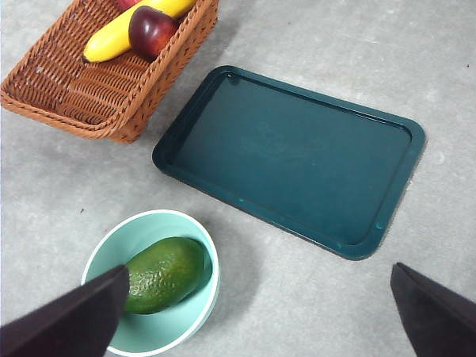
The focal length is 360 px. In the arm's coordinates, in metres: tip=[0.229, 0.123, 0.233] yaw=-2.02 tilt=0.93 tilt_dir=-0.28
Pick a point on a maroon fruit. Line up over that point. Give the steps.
Maroon fruit: pixel (151, 27)
Where the gripper would land: (315, 352)
Gap right in the picture ≈ -0.156 m
Gap up in the picture ≈ 0.340 m
Picture right, in the arm's axes = (cos(yaw), sin(yaw)) = (cos(-2.02), sin(-2.02)) = (-0.434, -0.901)
Picture up, in the arm's axes = (-sin(yaw), cos(yaw)) = (0.901, -0.434)
Move = gap right × picture right + gap up × picture up = -0.156 × (-0.434, -0.901) + 0.340 × (0.901, -0.434) = (0.374, -0.007) m
Target = tip + move = (0.229, 0.123) + (0.374, -0.007) = (0.603, 0.116) m
Length of the move = √(0.374² + (-0.007)²) = 0.374 m
Lined up before moving (within 0.02 m)? 0.374 ≥ 0.02, so no
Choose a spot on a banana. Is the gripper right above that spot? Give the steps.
Banana: pixel (112, 40)
Where the gripper would land: (315, 352)
Gap right in the picture ≈ -0.220 m
Gap up in the picture ≈ 0.352 m
Picture right, in the arm's axes = (cos(yaw), sin(yaw)) = (cos(-2.02), sin(-2.02)) = (-0.434, -0.901)
Picture up, in the arm's axes = (-sin(yaw), cos(yaw)) = (0.901, -0.434)
Move = gap right × picture right + gap up × picture up = -0.220 × (-0.434, -0.901) + 0.352 × (0.901, -0.434) = (0.413, 0.045) m
Target = tip + move = (0.229, 0.123) + (0.413, 0.045) = (0.642, 0.168) m
Length of the move = √(0.413² + 0.045²) = 0.415 m
Lined up (within 0.02 m)? 0.415 ≥ 0.02, so no
